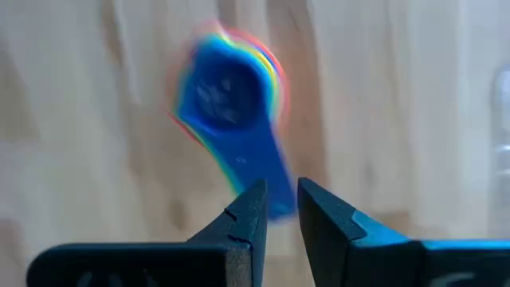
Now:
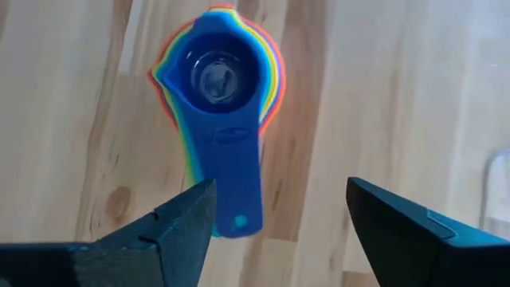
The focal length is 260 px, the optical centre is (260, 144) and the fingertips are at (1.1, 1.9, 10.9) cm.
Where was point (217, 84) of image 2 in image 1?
[228, 102]
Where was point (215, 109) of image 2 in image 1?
[234, 128]
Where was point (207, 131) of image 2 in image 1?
[234, 149]
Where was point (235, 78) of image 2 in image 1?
[242, 93]
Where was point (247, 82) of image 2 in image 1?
[252, 94]
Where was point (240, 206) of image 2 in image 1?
[276, 196]
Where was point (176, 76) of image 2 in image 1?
[193, 110]
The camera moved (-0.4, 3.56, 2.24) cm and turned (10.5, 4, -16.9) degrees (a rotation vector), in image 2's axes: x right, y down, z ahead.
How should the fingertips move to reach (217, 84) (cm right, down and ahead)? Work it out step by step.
Match in image 1: (228, 102)
Lens distortion: small
Without the rotation = (228, 102) rotated by (-10.5, -4, 16.9) degrees = (217, 139)
Disparity in y = 139 − 84 = 55 px
Pixels from centre = 139 − 144 = -5 px
Depth = (focal length × move down − pixels from centre × move ahead) / disparity = (260 × 3.56 − (-5) × 2.24) / 55 = (925.6 − (-11.2)) / 55 = 936.8 / 55 = 17.0 cm
Right of the camera = (x − centre x) × depth / focal length = (217 − 260) × 17.0 / 260 = -2.8 cm
Down from the camera = (y − centre y) × depth / focal length = (84 − 144) × 17.0 / 260 = -3.9 cm
From the fingertips = (right, down, depth) − fingertips = (-2.8, -3.9, 17.0) − (1.1, 1.9, 10.9) = (-3.9, -5.8, 6.1) cm
Is that point where the fingertips would close? no
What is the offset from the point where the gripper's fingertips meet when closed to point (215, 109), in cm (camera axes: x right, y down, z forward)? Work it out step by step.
Match in image 1: (234, 128)
Lens distortion: small
Without the rotation = (234, 128) rotated by (-10.5, -4, 16.9) degrees = (214, 166)
Disparity in y = 166 − 109 = 57 px
Pixels from centre = 166 − 144 = 22 px
Depth = (focal length × move down − pixels from centre × move ahead) / disparity = (260 × 3.56 − 22 × 2.24) / 57 = (925.6 − 49.28) / 57 = 876.32 / 57 = 15.4 cm
Right of the camera = (x − centre x) × depth / focal length = (215 − 260) × 15.4 / 260 = -2.7 cm
Down from the camera = (y − centre y) × depth / focal length = (109 − 144) × 15.4 / 260 = -2.1 cm
From the fingertips = (right, down, depth) − fingertips = (-2.7, -2.1, 15.4) − (1.1, 1.9, 10.9) = (-3.8, -4.0, 4.5) cm
Is that point where the fingertips would close? no
